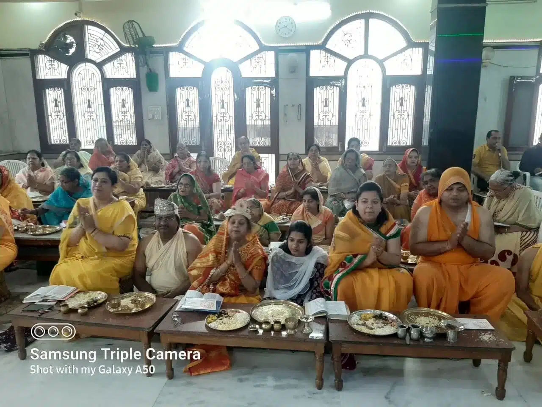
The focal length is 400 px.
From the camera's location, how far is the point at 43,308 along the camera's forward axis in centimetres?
274

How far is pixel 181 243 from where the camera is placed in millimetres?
3334

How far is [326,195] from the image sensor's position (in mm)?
6715

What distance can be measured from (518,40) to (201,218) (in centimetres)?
728

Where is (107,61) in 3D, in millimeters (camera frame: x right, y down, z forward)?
(-3534, -3068, 8547)

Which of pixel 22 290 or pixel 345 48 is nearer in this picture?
pixel 22 290

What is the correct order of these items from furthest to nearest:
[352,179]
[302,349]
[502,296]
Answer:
[352,179] → [502,296] → [302,349]

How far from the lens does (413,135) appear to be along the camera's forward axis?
27.5 ft

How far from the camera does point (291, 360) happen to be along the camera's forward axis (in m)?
2.93

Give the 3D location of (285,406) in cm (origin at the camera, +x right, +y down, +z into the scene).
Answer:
(9, 125, 244)

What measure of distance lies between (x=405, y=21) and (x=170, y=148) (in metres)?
5.51

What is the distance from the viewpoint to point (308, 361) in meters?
2.91

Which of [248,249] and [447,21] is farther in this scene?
[447,21]

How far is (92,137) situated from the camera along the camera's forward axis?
902 centimetres

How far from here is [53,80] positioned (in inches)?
345

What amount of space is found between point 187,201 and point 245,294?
6.18 feet

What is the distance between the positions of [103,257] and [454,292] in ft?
9.65

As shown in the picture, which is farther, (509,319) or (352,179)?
(352,179)

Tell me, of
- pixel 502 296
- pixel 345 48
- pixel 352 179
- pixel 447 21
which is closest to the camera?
pixel 502 296

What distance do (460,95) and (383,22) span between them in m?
4.90

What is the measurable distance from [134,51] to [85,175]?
3358 millimetres

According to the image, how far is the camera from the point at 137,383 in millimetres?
2641

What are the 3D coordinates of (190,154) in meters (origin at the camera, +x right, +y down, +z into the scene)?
(-1.64, -0.98, 8.04)
